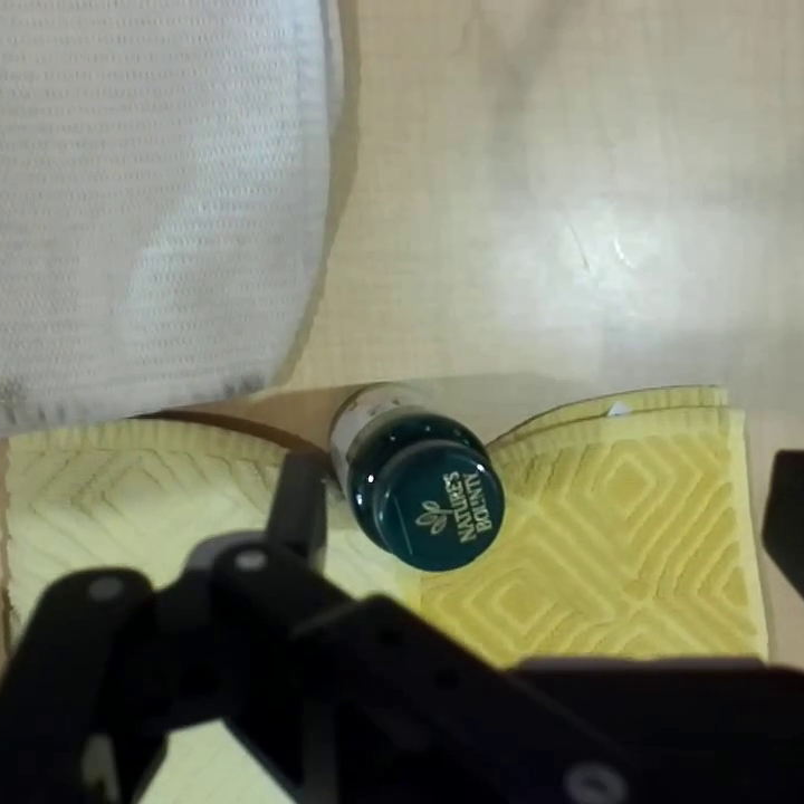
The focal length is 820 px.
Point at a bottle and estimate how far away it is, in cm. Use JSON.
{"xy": [415, 472], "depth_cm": 24.8}
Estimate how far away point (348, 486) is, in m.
0.274
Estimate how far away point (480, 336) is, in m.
0.353
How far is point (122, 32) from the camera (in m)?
0.300
